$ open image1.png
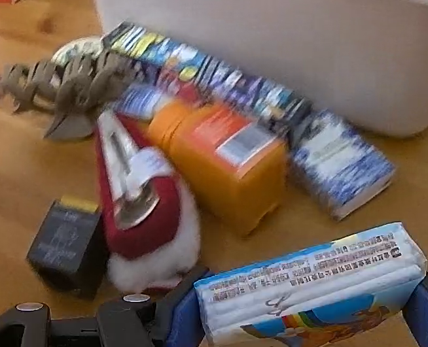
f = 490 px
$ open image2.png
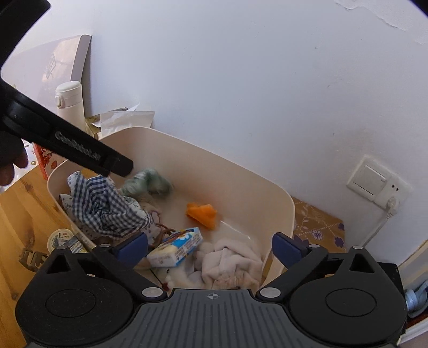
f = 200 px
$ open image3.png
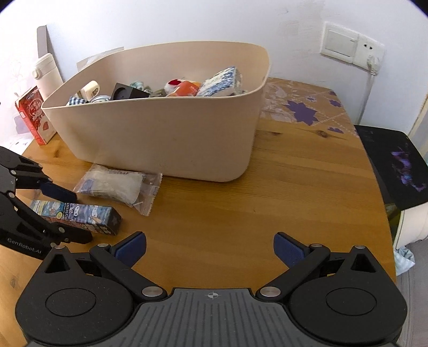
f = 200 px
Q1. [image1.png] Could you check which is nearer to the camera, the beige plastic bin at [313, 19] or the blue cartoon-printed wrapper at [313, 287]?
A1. the blue cartoon-printed wrapper

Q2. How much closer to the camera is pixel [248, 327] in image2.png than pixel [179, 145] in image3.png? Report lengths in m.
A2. 0.140 m

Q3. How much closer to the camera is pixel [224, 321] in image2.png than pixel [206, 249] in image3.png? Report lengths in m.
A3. 0.137 m

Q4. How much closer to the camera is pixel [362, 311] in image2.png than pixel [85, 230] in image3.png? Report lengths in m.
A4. 0.143 m

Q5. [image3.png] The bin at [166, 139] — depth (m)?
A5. 0.177 m

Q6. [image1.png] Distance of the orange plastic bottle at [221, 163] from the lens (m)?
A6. 0.247 m

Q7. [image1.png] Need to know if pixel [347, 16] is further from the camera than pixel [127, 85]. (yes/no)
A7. no

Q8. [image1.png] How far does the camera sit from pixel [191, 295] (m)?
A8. 0.111 m

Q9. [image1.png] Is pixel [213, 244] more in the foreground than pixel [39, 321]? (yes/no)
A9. no

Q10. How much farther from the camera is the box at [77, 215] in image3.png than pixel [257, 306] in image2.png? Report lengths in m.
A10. 0.126 m

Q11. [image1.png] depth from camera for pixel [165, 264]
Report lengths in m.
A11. 0.235 m

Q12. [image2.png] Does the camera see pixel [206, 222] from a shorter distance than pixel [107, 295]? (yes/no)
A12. no

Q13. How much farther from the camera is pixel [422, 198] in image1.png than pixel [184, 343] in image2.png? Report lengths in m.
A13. 0.236 m

